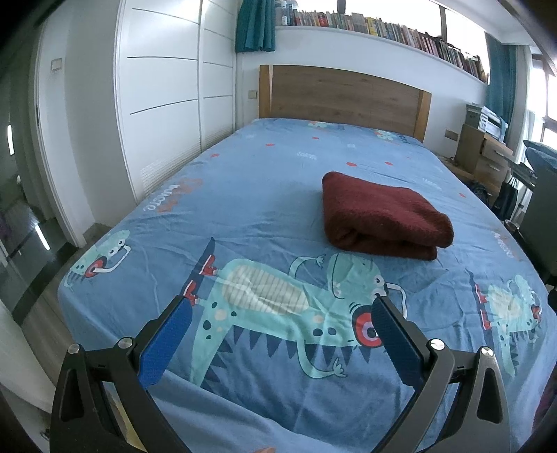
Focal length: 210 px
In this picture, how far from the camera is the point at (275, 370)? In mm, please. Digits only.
188
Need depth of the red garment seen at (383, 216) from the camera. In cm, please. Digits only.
29.6
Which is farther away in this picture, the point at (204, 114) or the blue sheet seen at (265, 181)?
point at (204, 114)
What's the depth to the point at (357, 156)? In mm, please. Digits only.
816
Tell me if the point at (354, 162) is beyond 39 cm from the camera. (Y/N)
Y
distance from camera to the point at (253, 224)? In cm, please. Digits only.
38.1
